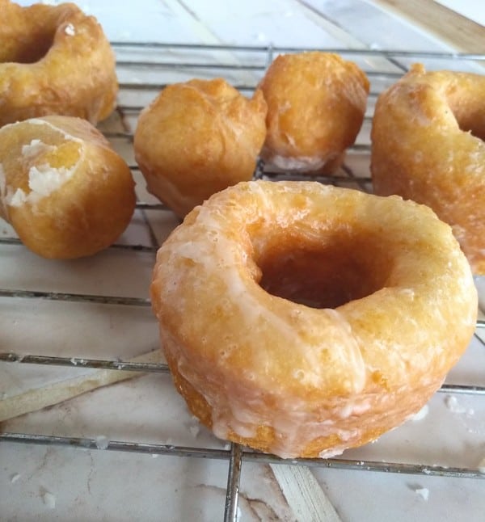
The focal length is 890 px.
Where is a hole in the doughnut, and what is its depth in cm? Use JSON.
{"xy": [324, 272], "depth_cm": 23.5}
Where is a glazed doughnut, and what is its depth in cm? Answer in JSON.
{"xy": [311, 314], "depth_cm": 19.8}
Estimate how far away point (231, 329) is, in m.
0.195
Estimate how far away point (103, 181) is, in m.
0.250
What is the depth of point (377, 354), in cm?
19.4
